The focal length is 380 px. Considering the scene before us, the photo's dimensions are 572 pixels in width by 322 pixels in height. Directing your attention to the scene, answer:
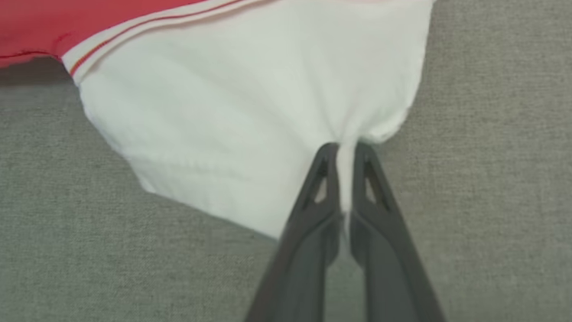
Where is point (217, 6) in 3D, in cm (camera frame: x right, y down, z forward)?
(-3.0, -6.8, 16.6)

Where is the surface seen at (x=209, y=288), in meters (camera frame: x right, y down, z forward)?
(-0.034, 0.058, 0.182)

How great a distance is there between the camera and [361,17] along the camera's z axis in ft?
0.50

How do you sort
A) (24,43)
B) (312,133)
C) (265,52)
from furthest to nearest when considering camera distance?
(24,43) → (265,52) → (312,133)

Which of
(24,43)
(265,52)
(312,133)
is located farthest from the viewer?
(24,43)

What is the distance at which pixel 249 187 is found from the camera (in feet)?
0.44

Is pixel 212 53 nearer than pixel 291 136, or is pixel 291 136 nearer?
pixel 291 136

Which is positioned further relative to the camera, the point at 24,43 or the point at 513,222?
the point at 24,43

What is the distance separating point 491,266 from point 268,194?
0.342 ft

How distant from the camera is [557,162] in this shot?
0.15 metres

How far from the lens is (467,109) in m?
0.17

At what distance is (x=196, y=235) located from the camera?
0.615 ft

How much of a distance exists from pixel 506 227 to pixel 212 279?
0.14m

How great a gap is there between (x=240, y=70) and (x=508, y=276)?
5.63 inches

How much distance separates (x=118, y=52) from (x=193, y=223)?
8.2 cm

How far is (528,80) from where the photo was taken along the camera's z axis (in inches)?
6.40

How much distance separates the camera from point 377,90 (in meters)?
0.13

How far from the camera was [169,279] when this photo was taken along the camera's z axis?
0.615 feet

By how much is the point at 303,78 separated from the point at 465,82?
0.09 metres

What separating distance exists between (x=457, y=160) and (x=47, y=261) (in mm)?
204

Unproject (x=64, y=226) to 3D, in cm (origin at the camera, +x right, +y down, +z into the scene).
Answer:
(-10.7, 3.1, 20.4)

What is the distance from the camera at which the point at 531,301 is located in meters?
0.15

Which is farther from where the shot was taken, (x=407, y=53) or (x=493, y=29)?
(x=493, y=29)
